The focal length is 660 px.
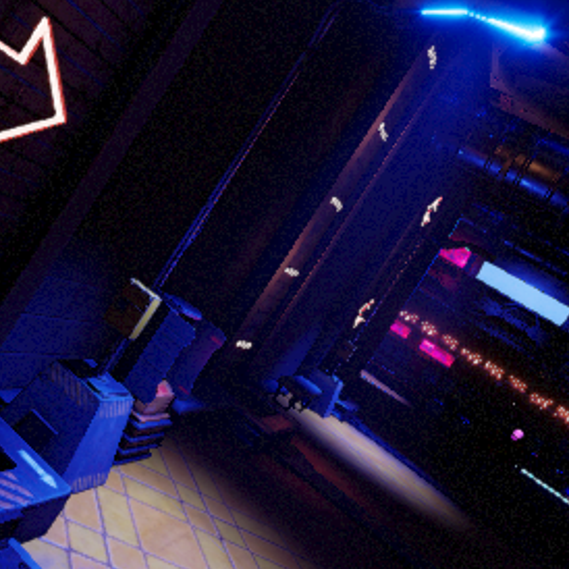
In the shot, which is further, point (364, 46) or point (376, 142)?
point (376, 142)

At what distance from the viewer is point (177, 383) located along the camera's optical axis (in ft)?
28.4

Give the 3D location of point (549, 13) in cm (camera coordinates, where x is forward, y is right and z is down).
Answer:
(826, 310, -330)

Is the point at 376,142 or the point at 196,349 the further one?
the point at 376,142

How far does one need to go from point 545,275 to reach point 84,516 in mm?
33365

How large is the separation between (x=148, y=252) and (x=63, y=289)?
1.49 metres

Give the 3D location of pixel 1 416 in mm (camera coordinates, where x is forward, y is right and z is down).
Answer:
(6574, -2910, 1323)

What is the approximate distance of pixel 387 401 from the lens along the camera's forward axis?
32.8 meters

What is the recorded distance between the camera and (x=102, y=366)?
6.82 meters

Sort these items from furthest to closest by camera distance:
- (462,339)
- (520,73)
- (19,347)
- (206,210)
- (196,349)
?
(462,339)
(520,73)
(196,349)
(19,347)
(206,210)

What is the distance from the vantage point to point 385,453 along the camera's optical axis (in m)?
20.0

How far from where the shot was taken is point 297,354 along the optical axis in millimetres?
19525

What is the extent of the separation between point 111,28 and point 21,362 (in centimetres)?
409

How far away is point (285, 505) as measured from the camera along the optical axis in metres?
10.6

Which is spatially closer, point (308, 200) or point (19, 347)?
point (19, 347)

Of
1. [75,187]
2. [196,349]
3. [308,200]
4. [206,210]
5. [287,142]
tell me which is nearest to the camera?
[75,187]

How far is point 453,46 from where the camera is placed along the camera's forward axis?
13950 mm

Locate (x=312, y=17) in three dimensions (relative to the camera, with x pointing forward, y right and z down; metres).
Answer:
(8.65, 0.34, -3.58)

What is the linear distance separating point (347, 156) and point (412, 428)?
19.4 meters

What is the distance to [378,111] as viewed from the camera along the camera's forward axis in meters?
12.0

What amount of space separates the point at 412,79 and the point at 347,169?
2.60 meters

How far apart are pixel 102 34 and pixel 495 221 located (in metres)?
34.3

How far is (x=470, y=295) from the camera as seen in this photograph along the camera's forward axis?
39.0 m
